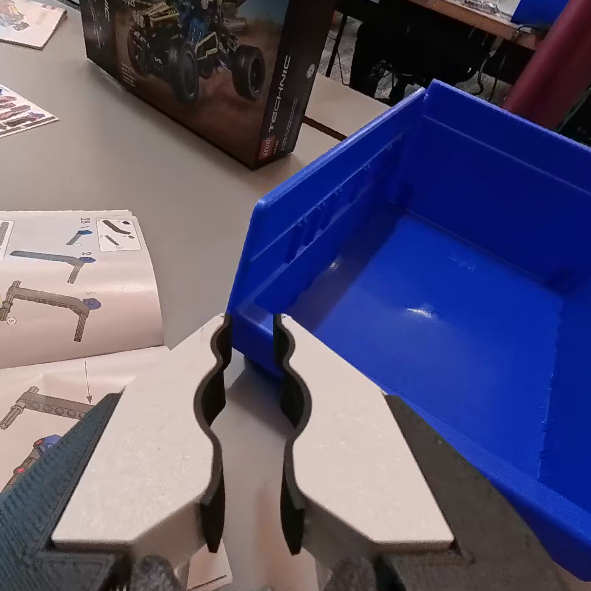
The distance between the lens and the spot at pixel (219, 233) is 31.8cm.
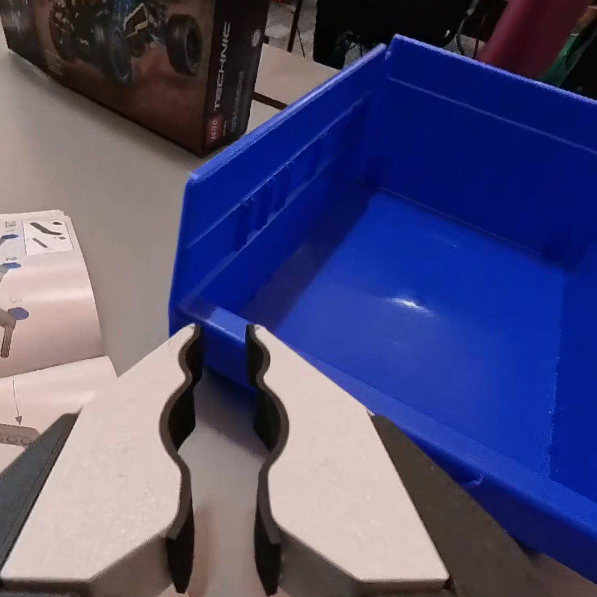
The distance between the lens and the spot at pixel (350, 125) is 33.7cm.
